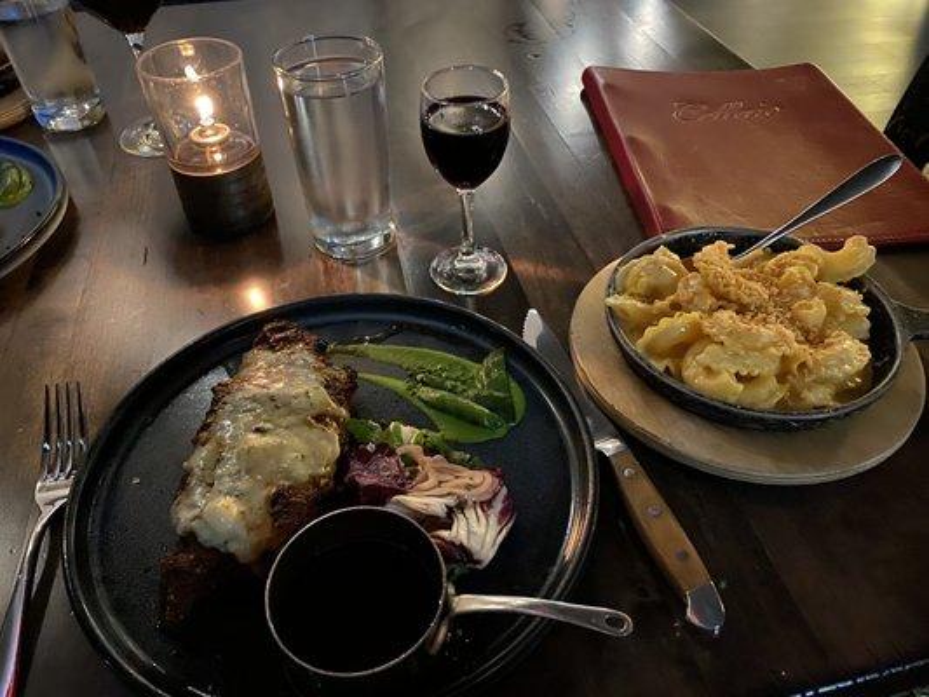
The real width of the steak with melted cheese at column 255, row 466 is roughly 69 millimetres.
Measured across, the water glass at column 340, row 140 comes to 63 millimetres.
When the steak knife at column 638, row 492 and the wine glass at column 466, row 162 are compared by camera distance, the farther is the wine glass.
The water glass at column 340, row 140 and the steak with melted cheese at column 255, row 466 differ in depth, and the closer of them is the steak with melted cheese.
